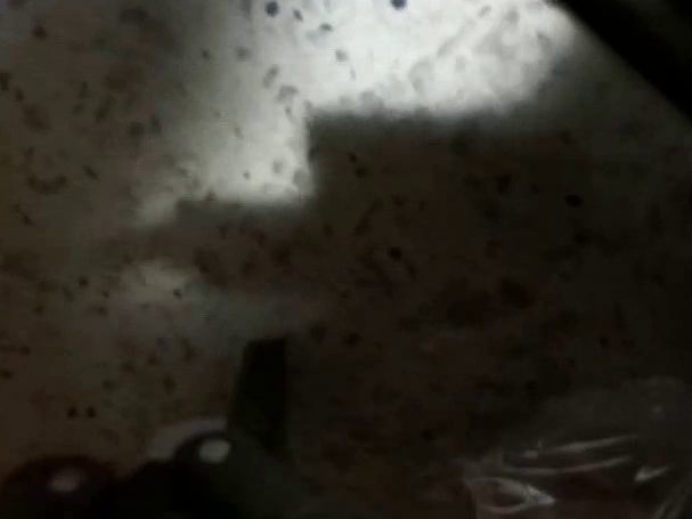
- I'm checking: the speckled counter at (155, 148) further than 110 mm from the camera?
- Yep
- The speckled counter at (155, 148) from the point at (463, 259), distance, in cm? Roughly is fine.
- 6 cm
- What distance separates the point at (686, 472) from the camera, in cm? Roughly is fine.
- 17 cm
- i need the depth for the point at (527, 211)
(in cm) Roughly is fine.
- 15 cm
